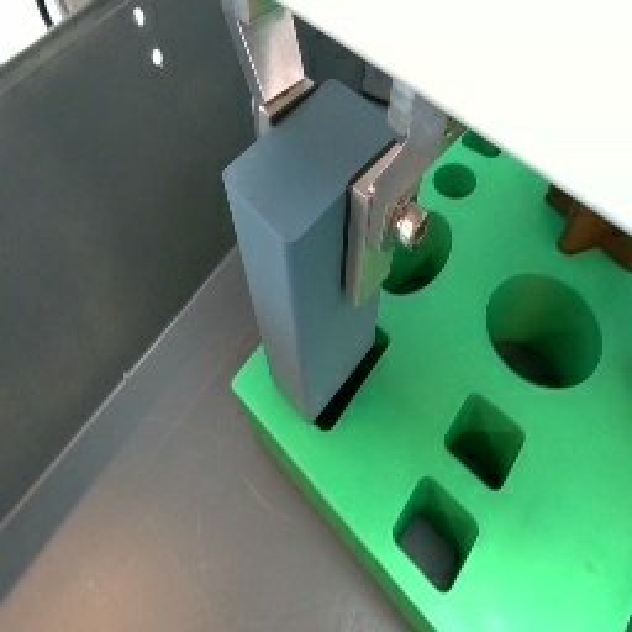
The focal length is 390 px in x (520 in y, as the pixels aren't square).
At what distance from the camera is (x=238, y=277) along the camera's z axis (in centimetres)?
30.4

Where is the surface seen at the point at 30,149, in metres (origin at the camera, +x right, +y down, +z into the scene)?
(-0.156, -0.070, 0.214)

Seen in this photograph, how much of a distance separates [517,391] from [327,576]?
118 mm

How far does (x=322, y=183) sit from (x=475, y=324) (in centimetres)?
12.3

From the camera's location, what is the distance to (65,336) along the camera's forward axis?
0.802 feet

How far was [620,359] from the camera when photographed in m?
0.18

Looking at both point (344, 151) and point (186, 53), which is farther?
point (186, 53)

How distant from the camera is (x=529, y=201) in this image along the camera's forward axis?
0.752 feet

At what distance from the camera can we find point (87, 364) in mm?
257

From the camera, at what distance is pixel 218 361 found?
271 millimetres

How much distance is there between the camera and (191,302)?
0.30 metres

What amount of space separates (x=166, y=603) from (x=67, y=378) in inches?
4.96

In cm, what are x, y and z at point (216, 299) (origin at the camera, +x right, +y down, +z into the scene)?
(-7.1, -0.9, 29.7)

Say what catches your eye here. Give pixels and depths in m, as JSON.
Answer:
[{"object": "block", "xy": [297, 275], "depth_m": 0.115}]

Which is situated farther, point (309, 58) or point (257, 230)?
point (309, 58)

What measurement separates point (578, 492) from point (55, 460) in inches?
11.67

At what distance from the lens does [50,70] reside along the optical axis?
0.701ft
